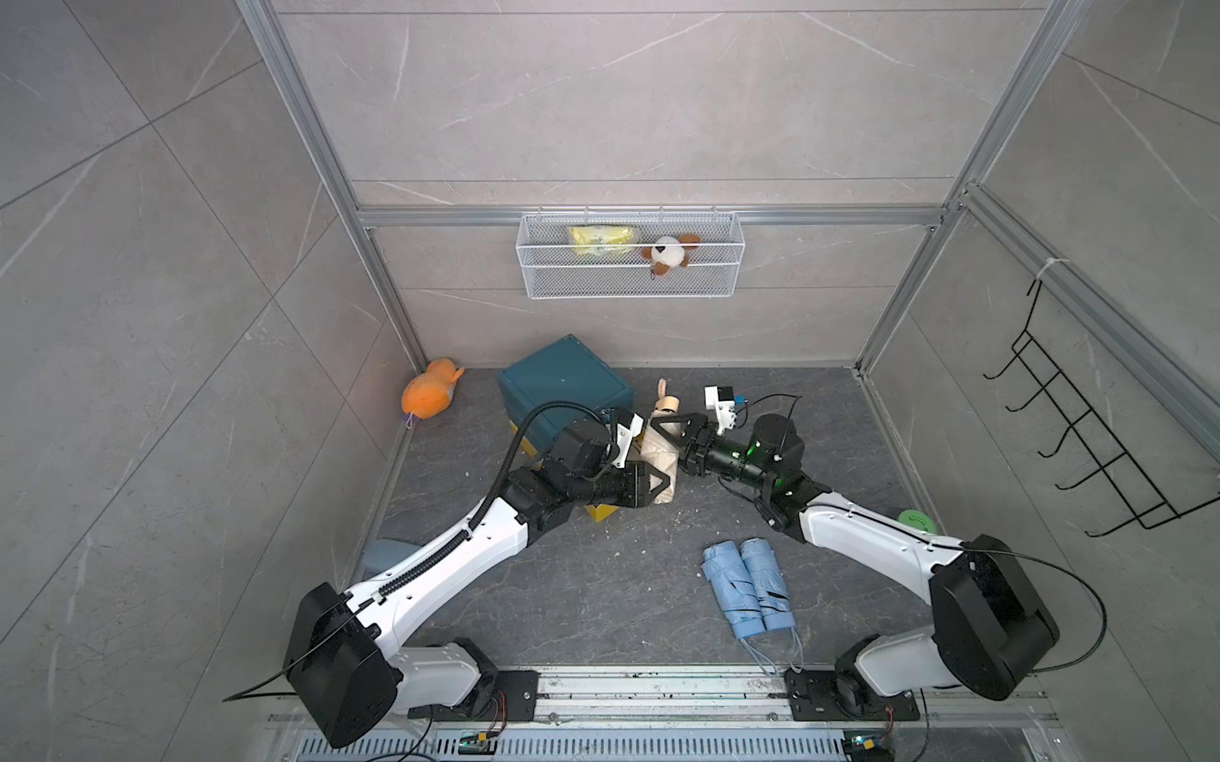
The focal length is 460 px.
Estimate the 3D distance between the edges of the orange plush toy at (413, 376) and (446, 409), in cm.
11.1
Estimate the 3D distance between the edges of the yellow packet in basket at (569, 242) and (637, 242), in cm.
12.7
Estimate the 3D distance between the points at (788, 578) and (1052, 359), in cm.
56.4
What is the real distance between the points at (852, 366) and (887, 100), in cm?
65.2
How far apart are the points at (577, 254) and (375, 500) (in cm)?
70.7
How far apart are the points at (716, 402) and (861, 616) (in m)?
0.482
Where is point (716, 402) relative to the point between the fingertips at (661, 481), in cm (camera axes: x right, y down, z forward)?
9.0, -12.8, 0.2
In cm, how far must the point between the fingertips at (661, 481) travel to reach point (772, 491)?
17.8
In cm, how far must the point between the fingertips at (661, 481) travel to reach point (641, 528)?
23.2
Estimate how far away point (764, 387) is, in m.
1.192
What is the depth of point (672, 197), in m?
0.923
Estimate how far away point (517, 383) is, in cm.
89.5
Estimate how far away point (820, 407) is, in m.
1.146
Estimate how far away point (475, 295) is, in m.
1.099
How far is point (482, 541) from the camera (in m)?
0.495
